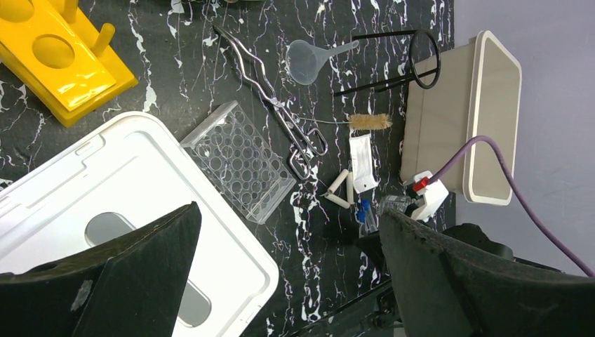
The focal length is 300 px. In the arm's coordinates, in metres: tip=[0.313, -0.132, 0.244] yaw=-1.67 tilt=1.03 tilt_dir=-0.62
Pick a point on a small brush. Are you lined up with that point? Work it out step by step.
Small brush: at (368, 123)
Where the gripper would land, going straight down: (158, 182)
Gap right in the image ~ 0.332 m
Gap up in the image ~ 0.085 m
Image right, in the arm's axes = (cos(yaw), sin(yaw)) = (cos(-1.67), sin(-1.67)) = (-0.099, -0.995)
Image up, in the arm's axes = (-sin(yaw), cos(yaw)) = (0.995, -0.099)
Move = gap right * image right + gap up * image up = 0.332 * (-0.099, -0.995) + 0.085 * (0.995, -0.099) = (0.052, -0.339) m
Goal = tip + move = (0.313, -0.132) + (0.052, -0.339) = (0.365, -0.471) m
Distance to move = sqrt(0.052**2 + (-0.339)**2) = 0.343 m
Lined up (within 0.02 m)? 0.343 >= 0.02, so no
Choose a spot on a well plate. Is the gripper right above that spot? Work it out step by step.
Well plate: at (241, 169)
Where the gripper would land, going straight down: (158, 182)
Gap right in the image ~ 0.105 m
Gap up in the image ~ 0.010 m
Image right, in the arm's axes = (cos(yaw), sin(yaw)) = (cos(-1.67), sin(-1.67)) = (-0.099, -0.995)
Image up, in the arm's axes = (-sin(yaw), cos(yaw)) = (0.995, -0.099)
Move = gap right * image right + gap up * image up = 0.105 * (-0.099, -0.995) + 0.010 * (0.995, -0.099) = (0.000, -0.105) m
Goal = tip + move = (0.313, -0.132) + (0.000, -0.105) = (0.313, -0.237) m
Distance to move = sqrt(0.000**2 + (-0.105)**2) = 0.105 m
Lined up (within 0.02 m)? 0.105 >= 0.02, so no
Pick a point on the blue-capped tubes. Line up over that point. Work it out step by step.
Blue-capped tubes: at (363, 211)
Where the gripper would land, going straight down: (158, 182)
Gap right in the image ~ 0.348 m
Gap up in the image ~ -0.068 m
Image right, in the arm's axes = (cos(yaw), sin(yaw)) = (cos(-1.67), sin(-1.67)) = (-0.099, -0.995)
Image up, in the arm's axes = (-sin(yaw), cos(yaw)) = (0.995, -0.099)
Move = gap right * image right + gap up * image up = 0.348 * (-0.099, -0.995) + (-0.068) * (0.995, -0.099) = (-0.102, -0.340) m
Goal = tip + move = (0.313, -0.132) + (-0.102, -0.340) = (0.211, -0.472) m
Distance to move = sqrt((-0.102)**2 + (-0.340)**2) = 0.355 m
Already lined up (within 0.02 m)? 0.355 >= 0.02, so no
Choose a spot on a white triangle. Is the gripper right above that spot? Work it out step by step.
White triangle: at (342, 192)
Where the gripper would land, going straight down: (158, 182)
Gap right in the image ~ 0.294 m
Gap up in the image ~ -0.030 m
Image right, in the arm's axes = (cos(yaw), sin(yaw)) = (cos(-1.67), sin(-1.67)) = (-0.099, -0.995)
Image up, in the arm's axes = (-sin(yaw), cos(yaw)) = (0.995, -0.099)
Move = gap right * image right + gap up * image up = 0.294 * (-0.099, -0.995) + (-0.030) * (0.995, -0.099) = (-0.059, -0.290) m
Goal = tip + move = (0.313, -0.132) + (-0.059, -0.290) = (0.254, -0.422) m
Distance to move = sqrt((-0.059)**2 + (-0.290)**2) = 0.296 m
Lined up (within 0.02 m)? 0.296 >= 0.02, so no
